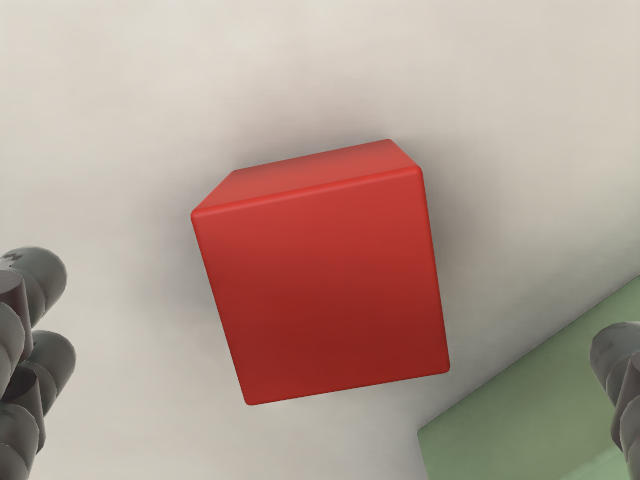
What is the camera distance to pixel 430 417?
21.5cm

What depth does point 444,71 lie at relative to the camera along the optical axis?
6.75 inches

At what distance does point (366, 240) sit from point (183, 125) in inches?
3.50

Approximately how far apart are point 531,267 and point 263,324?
0.114 metres

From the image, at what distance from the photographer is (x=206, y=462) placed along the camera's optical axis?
224 millimetres

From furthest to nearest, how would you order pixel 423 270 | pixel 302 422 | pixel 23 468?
pixel 302 422, pixel 423 270, pixel 23 468

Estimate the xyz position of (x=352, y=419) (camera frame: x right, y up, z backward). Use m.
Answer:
(0.014, -0.078, -0.216)

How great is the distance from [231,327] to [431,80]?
0.107 m

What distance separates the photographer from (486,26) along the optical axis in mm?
167

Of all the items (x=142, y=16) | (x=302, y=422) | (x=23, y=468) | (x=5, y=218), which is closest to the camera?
(x=23, y=468)

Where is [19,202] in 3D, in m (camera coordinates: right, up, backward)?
(-0.113, 0.014, -0.188)

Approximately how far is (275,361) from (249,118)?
0.087 meters

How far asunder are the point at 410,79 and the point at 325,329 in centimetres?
9.3

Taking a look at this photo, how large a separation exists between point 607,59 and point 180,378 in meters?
0.201

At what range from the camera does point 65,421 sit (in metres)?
0.218

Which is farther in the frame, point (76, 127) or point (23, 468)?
point (76, 127)

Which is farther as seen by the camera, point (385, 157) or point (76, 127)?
point (76, 127)

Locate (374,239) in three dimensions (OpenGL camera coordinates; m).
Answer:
(0.014, 0.000, -0.127)

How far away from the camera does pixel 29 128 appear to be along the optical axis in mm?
179

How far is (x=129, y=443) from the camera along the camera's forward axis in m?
0.221

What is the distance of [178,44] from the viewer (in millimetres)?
170

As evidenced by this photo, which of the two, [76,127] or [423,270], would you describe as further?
[76,127]

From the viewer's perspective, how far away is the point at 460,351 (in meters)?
0.205
